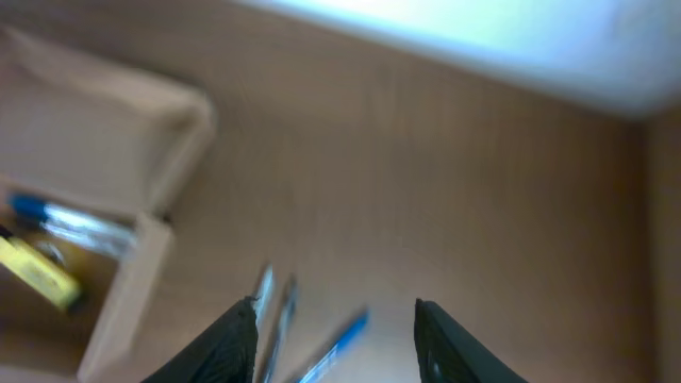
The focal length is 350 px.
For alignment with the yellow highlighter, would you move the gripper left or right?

left

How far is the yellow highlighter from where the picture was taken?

12.9 inches

